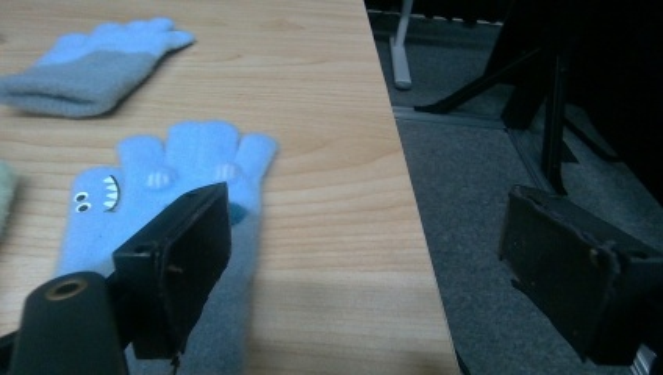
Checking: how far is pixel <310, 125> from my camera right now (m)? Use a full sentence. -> The picture puts pixel <310, 125> at a depth of 0.203 m.
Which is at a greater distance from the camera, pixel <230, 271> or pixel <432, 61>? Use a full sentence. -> Between pixel <230, 271> and pixel <432, 61>, the object deeper in the scene is pixel <432, 61>.
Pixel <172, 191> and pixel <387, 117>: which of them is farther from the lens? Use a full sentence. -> When pixel <172, 191> and pixel <387, 117> are compared by camera distance, the farther is pixel <387, 117>.
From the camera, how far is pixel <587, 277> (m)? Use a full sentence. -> Along the camera's viewing axis, pixel <587, 277> is 0.064 m out.
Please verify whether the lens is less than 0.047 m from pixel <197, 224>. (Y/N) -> N
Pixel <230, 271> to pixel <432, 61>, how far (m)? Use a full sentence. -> Measured in 3D, the distance from pixel <230, 271> to pixel <432, 61> is 1.714 m.
